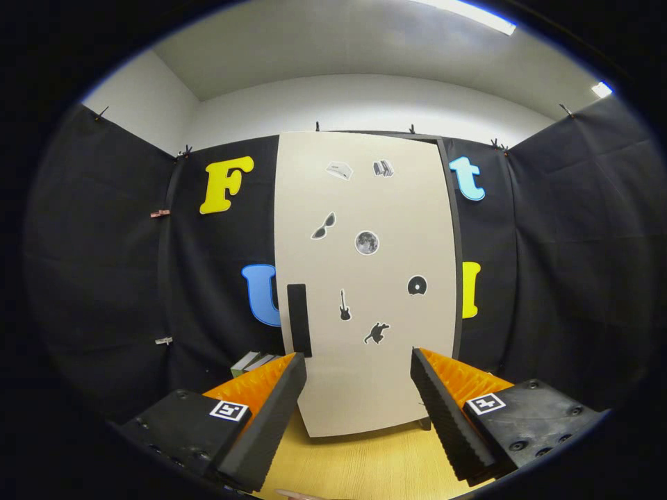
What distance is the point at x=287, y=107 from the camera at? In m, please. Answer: ~0.960m.
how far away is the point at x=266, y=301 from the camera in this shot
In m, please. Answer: ~0.866m.
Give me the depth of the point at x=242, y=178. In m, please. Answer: ~0.914m.
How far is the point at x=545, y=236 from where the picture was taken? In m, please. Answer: ~0.690m.
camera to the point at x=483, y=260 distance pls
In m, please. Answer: ~0.879m.
